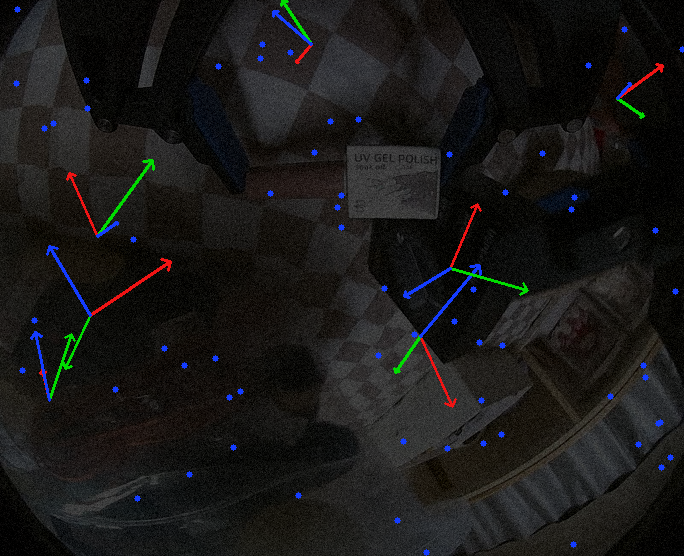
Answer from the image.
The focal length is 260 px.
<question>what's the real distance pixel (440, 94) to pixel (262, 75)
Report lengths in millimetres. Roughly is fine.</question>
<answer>115 mm</answer>
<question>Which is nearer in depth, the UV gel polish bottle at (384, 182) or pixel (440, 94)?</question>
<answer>the UV gel polish bottle at (384, 182)</answer>
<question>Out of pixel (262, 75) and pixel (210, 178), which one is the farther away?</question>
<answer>pixel (210, 178)</answer>
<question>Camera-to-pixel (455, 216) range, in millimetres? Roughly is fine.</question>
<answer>111 mm</answer>
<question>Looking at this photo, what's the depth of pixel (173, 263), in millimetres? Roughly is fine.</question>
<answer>156 mm</answer>
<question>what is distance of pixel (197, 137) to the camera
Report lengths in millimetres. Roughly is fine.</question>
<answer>64 mm</answer>
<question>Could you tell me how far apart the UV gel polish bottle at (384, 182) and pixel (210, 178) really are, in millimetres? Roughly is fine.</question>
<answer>105 mm</answer>
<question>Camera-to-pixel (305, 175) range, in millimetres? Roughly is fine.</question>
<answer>98 mm</answer>
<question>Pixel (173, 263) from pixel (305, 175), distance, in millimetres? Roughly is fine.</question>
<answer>122 mm</answer>
